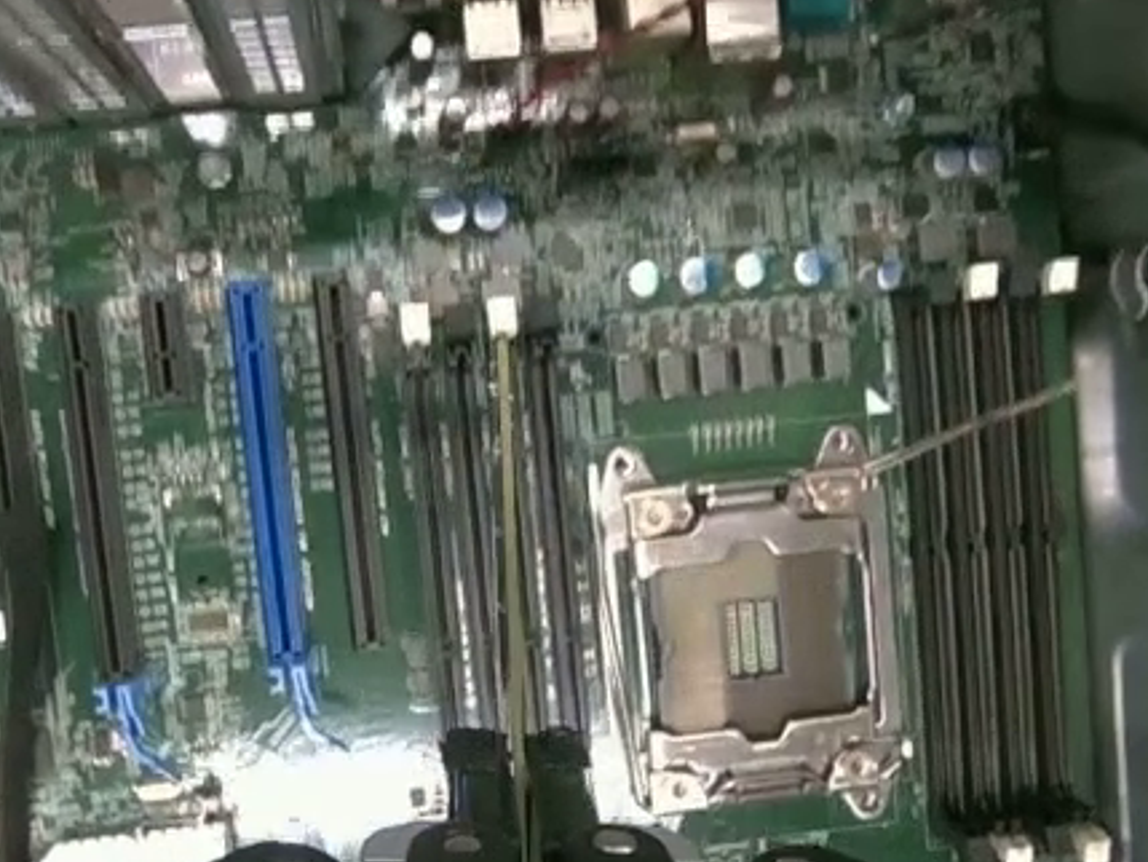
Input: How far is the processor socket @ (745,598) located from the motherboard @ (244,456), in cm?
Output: Going straight from the processor socket @ (745,598) to the motherboard @ (244,456) covers 13.0 cm.
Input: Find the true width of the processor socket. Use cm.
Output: In reality, the processor socket is 7.6 cm wide.
